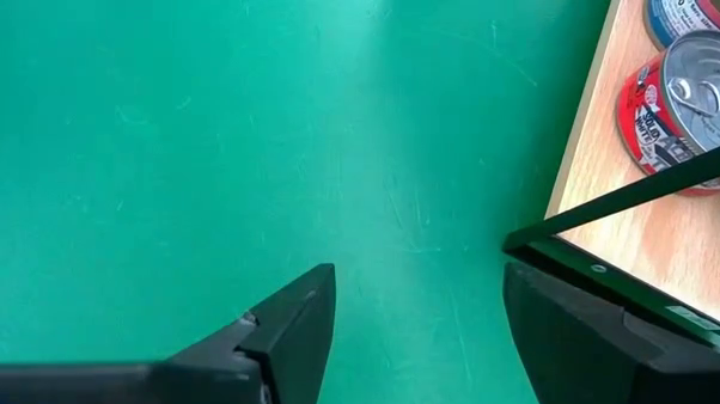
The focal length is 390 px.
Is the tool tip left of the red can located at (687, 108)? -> yes
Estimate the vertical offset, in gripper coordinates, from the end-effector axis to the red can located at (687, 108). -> up by 3.9cm
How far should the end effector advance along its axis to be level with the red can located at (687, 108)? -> 9.6cm
